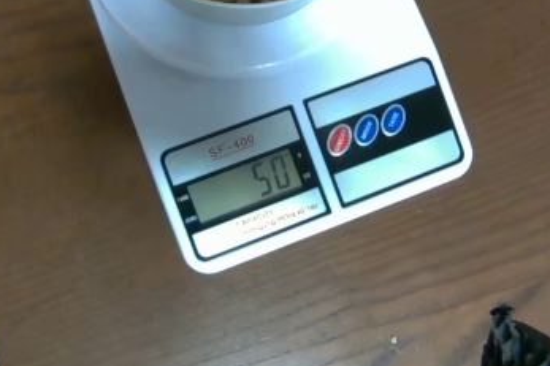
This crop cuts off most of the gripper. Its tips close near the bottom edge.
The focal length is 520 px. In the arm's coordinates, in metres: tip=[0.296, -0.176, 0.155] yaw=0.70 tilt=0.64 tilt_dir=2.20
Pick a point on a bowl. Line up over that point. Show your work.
Bowl: at (198, 7)
Going straight down, the gripper lands at: (220, 295)
Error right in the image ≈ -0.012 m
Error up in the image ≈ 0.112 m
Image right, in the arm's axes = (cos(yaw), sin(yaw)) = (cos(0.70), sin(0.70)) = (0.765, 0.644)
Image up, in the arm's axes = (-sin(yaw), cos(yaw)) = (-0.644, 0.765)
Move = error right * image right + error up * image up = -0.012 * (0.765, 0.644) + 0.112 * (-0.644, 0.765) = (-0.081, 0.078) m
Target = tip + move = (0.296, -0.176) + (-0.081, 0.078) = (0.215, -0.098) m
Length of the move = sqrt((-0.081)^2 + 0.078^2) = 0.112 m
Already lined up (within 0.02 m)? 0.112 >= 0.02, so no
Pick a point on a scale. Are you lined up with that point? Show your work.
Scale: at (297, 119)
Going straight down, the gripper lands at: (220, 295)
Error right in the image ≈ 0.035 m
Error up in the image ≈ 0.085 m
Image right, in the arm's axes = (cos(yaw), sin(yaw)) = (cos(0.70), sin(0.70)) = (0.765, 0.644)
Image up, in the arm's axes = (-sin(yaw), cos(yaw)) = (-0.644, 0.765)
Move = error right * image right + error up * image up = 0.035 * (0.765, 0.644) + 0.085 * (-0.644, 0.765) = (-0.028, 0.088) m
Target = tip + move = (0.296, -0.176) + (-0.028, 0.088) = (0.268, -0.088) m
Length of the move = sqrt((-0.028)^2 + 0.088^2) = 0.092 m
Lined up (within 0.02 m)? 0.092 >= 0.02, so no
